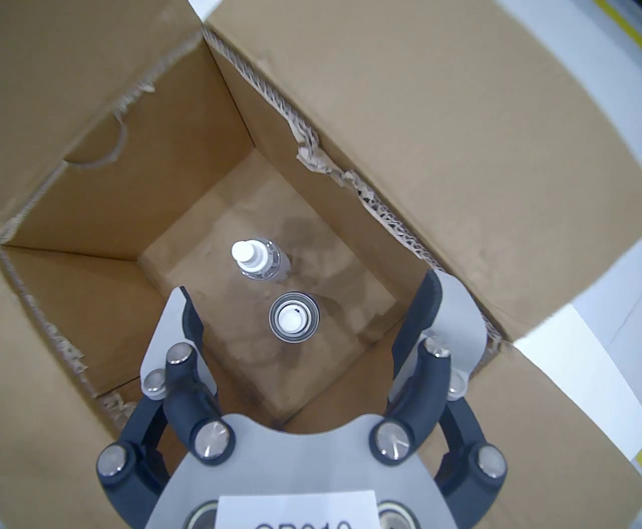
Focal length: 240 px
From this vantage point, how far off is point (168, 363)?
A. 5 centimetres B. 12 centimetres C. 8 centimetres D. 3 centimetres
C
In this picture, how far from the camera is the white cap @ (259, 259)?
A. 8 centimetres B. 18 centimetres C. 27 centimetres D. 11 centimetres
B
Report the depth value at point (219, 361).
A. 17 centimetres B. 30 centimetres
B
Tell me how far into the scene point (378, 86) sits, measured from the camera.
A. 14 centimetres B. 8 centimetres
A
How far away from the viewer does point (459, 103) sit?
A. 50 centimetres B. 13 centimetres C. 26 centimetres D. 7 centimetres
B
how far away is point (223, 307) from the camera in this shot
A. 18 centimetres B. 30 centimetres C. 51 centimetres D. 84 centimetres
B
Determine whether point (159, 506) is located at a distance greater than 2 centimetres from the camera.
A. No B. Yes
B
